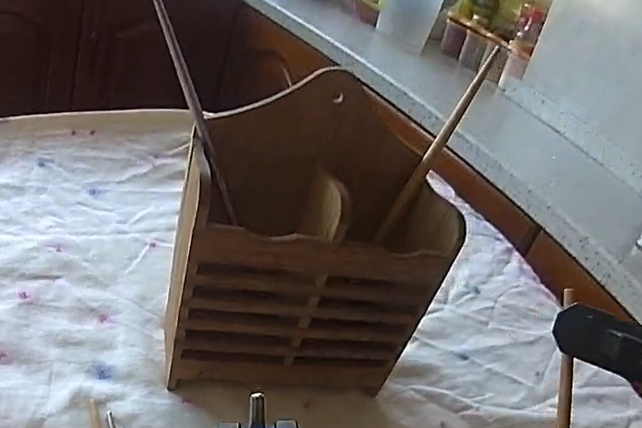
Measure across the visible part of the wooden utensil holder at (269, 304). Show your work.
True span ≈ 18.4 cm
Edge pixels: (312, 385), (319, 77)
Span in pixels = √((319 - 312)² + (385 - 77)²) = 308 px
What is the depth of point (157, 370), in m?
0.348
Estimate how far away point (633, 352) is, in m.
0.156
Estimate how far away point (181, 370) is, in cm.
33.2
